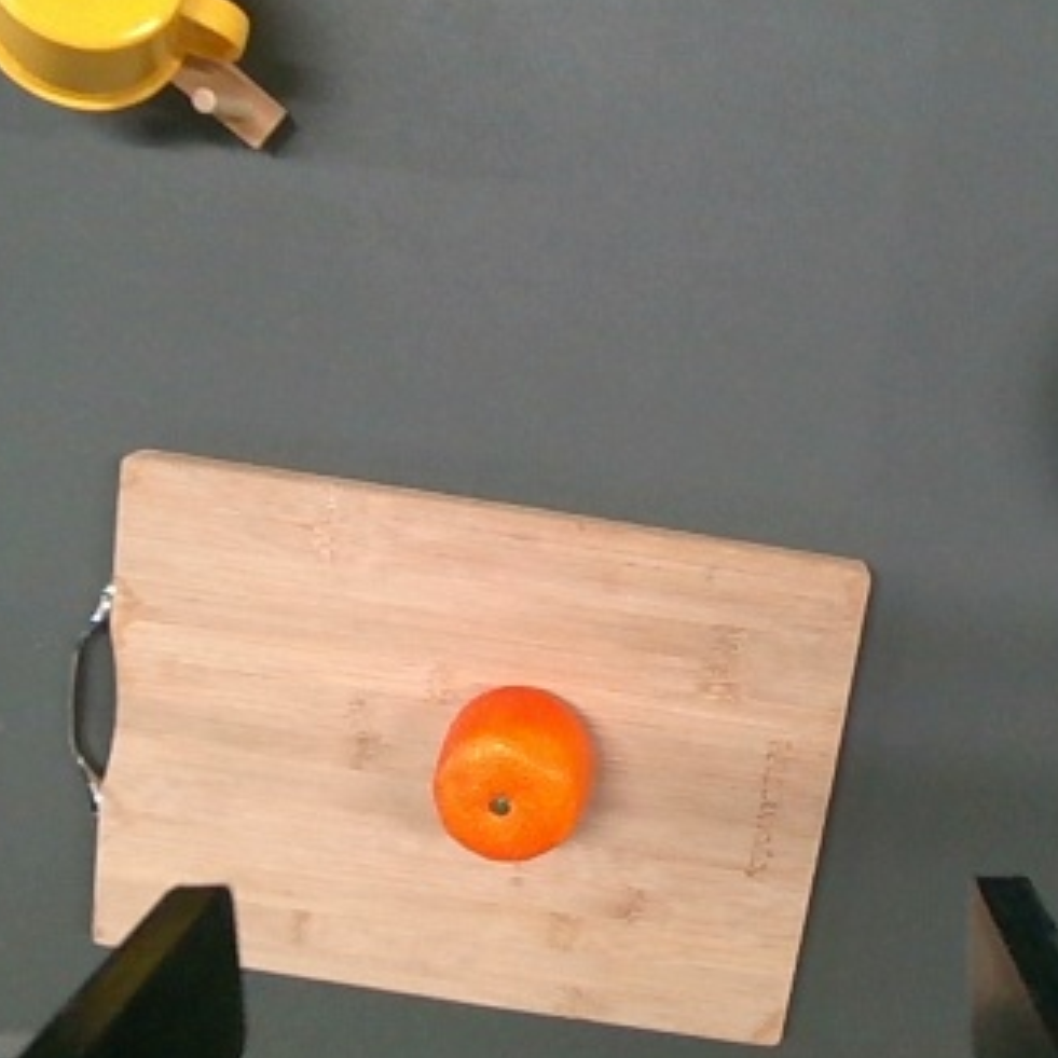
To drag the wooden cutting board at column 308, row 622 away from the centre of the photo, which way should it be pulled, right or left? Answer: left
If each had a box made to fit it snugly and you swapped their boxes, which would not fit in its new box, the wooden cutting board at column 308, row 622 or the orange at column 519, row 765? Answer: the wooden cutting board
